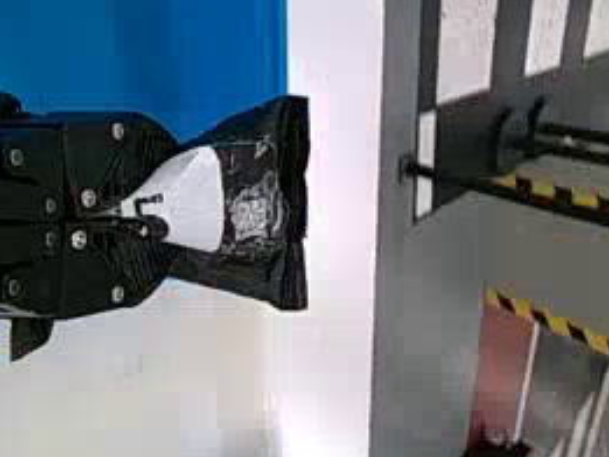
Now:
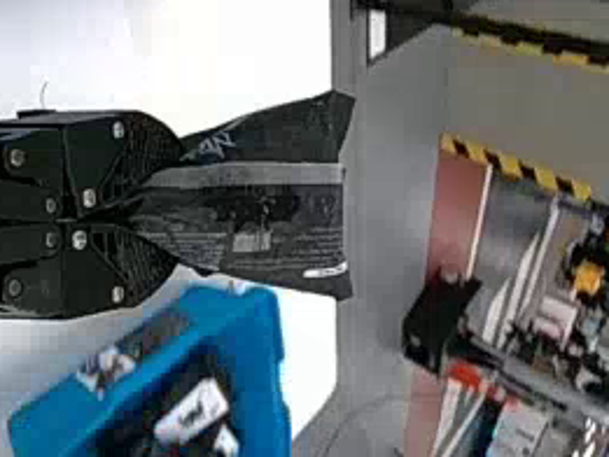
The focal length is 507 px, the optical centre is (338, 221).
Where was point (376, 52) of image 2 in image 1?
[423, 211]
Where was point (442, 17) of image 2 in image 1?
[485, 188]
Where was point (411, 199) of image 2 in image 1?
[455, 353]
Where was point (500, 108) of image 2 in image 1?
[545, 267]
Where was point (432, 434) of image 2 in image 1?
out of view
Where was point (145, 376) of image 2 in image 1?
out of view
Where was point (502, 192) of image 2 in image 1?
[552, 346]
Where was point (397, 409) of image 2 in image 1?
out of view
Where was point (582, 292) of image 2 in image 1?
out of view
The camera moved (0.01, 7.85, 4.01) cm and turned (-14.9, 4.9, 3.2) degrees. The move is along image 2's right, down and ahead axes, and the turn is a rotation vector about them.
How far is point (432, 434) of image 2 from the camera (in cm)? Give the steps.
In image 1: out of view, so can't triangulate
Depth ~ 557.1 cm
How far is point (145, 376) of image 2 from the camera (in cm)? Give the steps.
In image 1: out of view, so can't triangulate
Depth ~ 36.8 cm
